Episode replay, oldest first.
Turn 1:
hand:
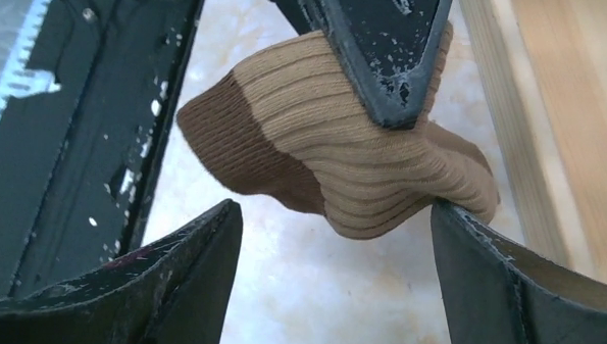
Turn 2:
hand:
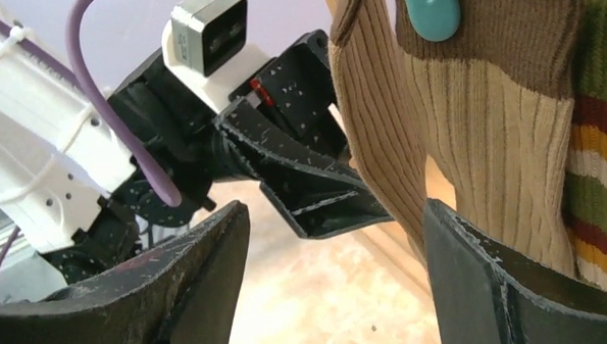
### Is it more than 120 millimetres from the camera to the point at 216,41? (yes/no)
yes

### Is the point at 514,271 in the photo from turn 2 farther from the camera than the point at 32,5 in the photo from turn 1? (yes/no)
no

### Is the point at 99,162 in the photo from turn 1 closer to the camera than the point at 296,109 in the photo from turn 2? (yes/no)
no

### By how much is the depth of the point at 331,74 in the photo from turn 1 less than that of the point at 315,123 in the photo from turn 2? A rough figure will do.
177 millimetres

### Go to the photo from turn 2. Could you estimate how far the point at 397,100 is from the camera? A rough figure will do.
157 millimetres

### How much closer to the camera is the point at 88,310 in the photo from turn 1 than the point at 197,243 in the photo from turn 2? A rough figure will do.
39 millimetres

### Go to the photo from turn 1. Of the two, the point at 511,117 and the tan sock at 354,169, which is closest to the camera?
the tan sock at 354,169

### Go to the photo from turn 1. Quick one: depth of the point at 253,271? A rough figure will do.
318 millimetres

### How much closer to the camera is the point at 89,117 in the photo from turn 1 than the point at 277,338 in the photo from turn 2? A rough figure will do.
97 millimetres

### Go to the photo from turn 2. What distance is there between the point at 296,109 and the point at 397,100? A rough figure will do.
137 millimetres

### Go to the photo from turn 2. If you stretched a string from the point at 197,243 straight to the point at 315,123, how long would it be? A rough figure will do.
203 millimetres

